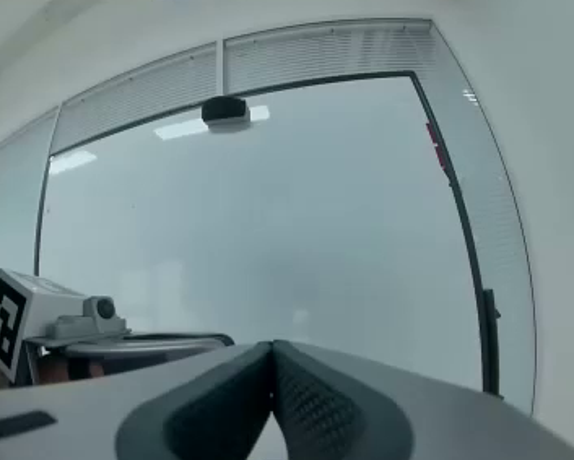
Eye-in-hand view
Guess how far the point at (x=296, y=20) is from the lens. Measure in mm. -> 995
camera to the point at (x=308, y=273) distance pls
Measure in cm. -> 51.1
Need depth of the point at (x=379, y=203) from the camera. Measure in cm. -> 51.9
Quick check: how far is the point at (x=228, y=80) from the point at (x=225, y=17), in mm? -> 467
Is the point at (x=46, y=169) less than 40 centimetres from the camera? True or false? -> false
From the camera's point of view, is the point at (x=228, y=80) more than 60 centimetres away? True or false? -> true
